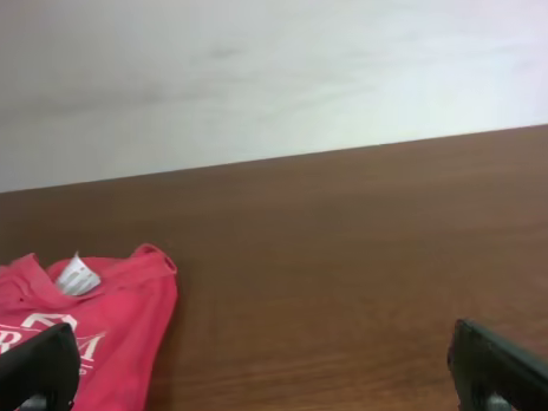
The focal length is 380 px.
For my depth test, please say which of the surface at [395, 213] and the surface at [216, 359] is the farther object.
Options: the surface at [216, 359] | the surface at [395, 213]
the surface at [395, 213]
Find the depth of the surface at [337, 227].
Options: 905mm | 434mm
434mm
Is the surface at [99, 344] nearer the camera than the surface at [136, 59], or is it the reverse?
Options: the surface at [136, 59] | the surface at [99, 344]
the surface at [99, 344]
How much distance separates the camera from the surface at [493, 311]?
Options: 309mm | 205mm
309mm
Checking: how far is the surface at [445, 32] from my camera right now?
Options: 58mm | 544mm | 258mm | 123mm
544mm
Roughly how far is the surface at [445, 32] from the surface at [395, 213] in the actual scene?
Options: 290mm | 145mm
290mm
